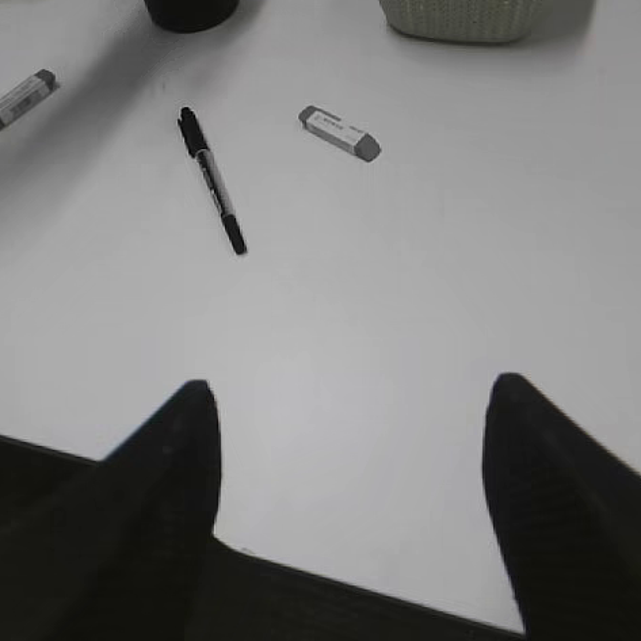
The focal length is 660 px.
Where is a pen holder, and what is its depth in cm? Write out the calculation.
Location: (184, 11)
Opposite edges: (148, 11), (233, 11)
Size in the image = 233 - 148 = 85 px
Real size: about 6.8 cm
Depth = focal length * real size / size in the image = 660 * 6.8 / 85 = 52.8 cm
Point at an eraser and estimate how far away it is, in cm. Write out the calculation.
Location: (317, 119)
Opposite edges: (301, 112), (379, 153)
Size in the image = sqrt((379 - 301)^2 + (153 - 112)^2) = 88 px
Real size: about 6.5 cm
Depth = focal length * real size / size in the image = 660 * 6.5 / 88 = 48.8 cm
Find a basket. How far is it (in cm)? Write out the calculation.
Location: (464, 16)
Opposite edges: (386, 16), (537, 16)
Size in the image = 537 - 386 = 151 px
Real size: about 11.2 cm
Depth = focal length * real size / size in the image = 660 * 11.2 / 151 = 49.0 cm
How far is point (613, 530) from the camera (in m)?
0.073
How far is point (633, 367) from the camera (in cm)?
36.5
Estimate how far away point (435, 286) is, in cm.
40.1
